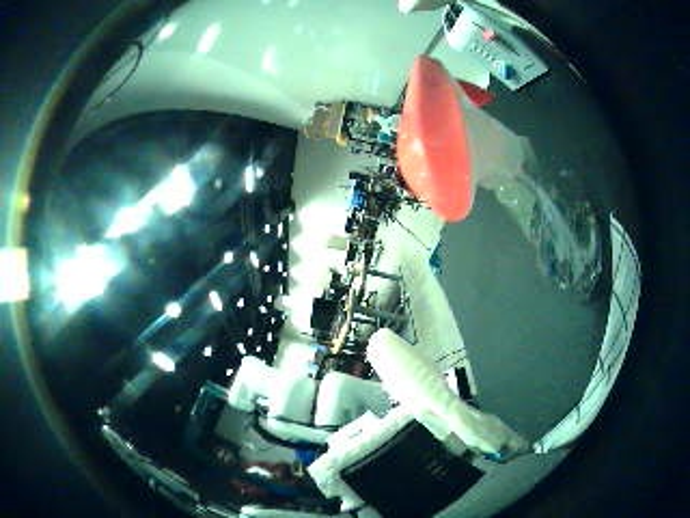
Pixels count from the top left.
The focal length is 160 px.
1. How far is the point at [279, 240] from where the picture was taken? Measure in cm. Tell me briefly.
539 cm or so.
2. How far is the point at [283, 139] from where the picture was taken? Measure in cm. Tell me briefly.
404 cm or so.
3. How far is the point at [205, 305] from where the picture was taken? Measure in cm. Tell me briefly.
288 cm or so.
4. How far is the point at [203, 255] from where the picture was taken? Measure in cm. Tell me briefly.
270 cm or so.
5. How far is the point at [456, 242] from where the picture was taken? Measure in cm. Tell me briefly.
39 cm or so.
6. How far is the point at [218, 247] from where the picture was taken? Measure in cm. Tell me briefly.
305 cm or so.
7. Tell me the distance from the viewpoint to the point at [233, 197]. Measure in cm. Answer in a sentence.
The depth is 313 cm.
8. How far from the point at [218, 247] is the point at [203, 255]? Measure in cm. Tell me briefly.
~42 cm
